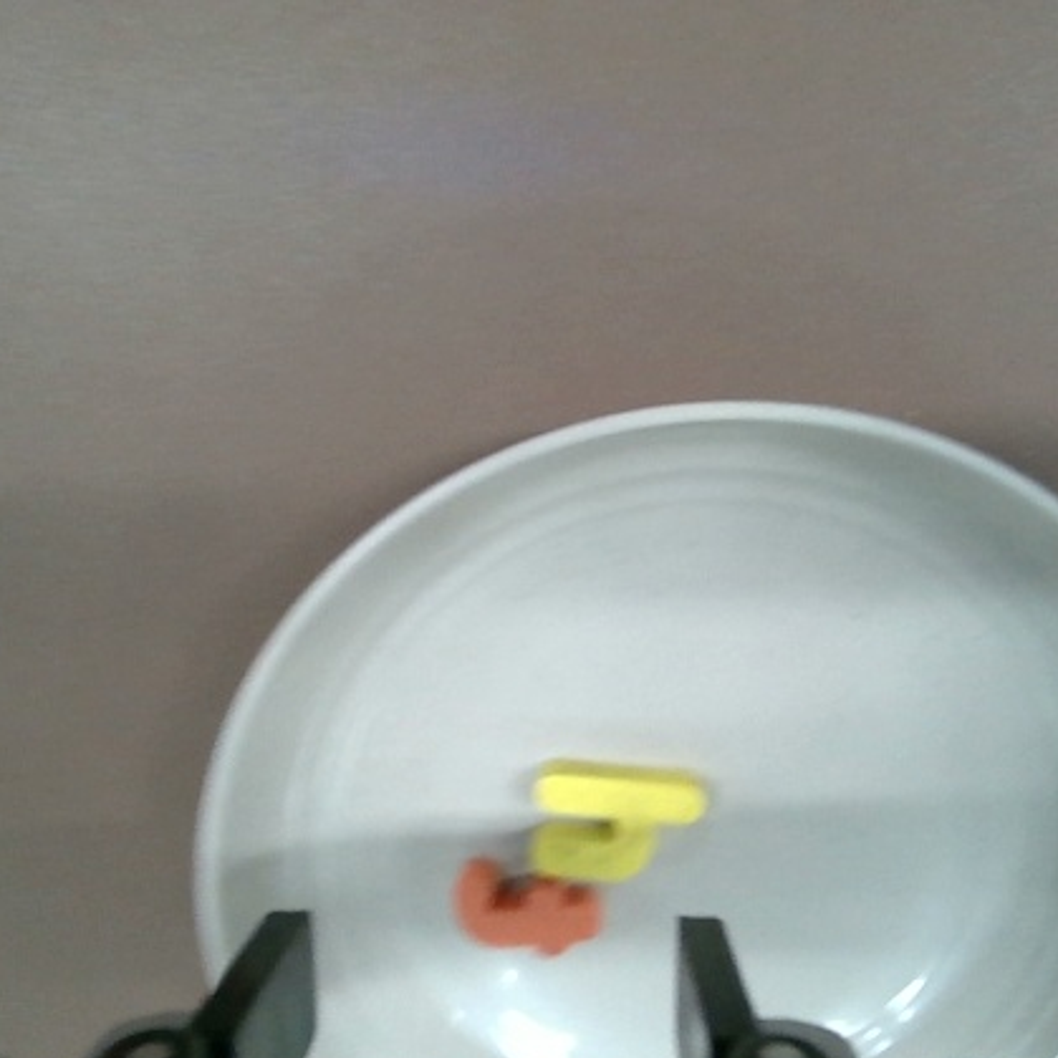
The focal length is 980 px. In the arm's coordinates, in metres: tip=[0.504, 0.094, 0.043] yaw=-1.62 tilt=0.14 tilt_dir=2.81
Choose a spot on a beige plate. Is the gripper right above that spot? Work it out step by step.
Beige plate: at (890, 685)
Where the gripper would land: (518, 842)
Error right in the image ≈ 0.075 m
Error up in the image ≈ 0.035 m
Image right, in the arm's axes = (cos(yaw), sin(yaw)) = (cos(-1.62), sin(-1.62)) = (-0.049, -0.999)
Image up, in the arm's axes = (-sin(yaw), cos(yaw)) = (0.999, -0.049)
Move = error right * image right + error up * image up = 0.075 * (-0.049, -0.999) + 0.035 * (0.999, -0.049) = (0.031, -0.077) m
Goal = tip + move = (0.504, 0.094) + (0.031, -0.077) = (0.535, 0.017) m
Distance to move = sqrt(0.031^2 + (-0.077)^2) = 0.083 m
Lined up (within 0.02 m)? 0.083 >= 0.02, so no
